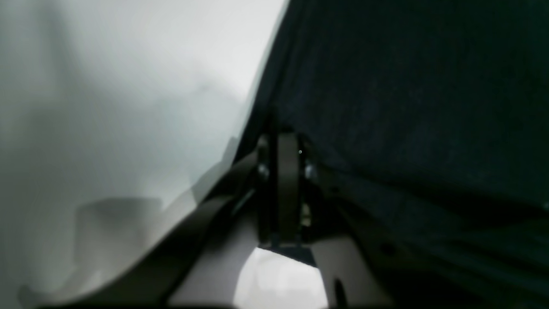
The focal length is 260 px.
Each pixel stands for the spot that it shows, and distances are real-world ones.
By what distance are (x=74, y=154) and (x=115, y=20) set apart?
9.7 cm

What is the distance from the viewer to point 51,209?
0.159m

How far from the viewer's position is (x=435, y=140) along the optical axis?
188mm

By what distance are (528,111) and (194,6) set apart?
25.8 centimetres

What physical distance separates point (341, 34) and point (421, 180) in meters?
0.122

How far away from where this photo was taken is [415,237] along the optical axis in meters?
0.177

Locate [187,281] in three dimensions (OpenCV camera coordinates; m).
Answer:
(-0.018, 0.027, 0.055)

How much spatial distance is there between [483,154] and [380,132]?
78 millimetres

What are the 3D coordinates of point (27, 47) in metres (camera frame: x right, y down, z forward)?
(-0.166, -0.072, 0.177)

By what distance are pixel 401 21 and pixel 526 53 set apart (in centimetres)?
10.1

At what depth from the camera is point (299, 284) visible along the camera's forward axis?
0.164m

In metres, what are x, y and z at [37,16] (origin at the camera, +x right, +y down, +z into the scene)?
(-0.165, -0.096, 0.183)

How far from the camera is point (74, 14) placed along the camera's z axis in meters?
0.184

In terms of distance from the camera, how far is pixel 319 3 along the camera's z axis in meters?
0.196

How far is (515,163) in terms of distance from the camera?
18.4 centimetres

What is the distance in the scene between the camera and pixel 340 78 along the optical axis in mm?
191

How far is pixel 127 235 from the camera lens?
158mm

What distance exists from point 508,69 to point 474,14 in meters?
0.051
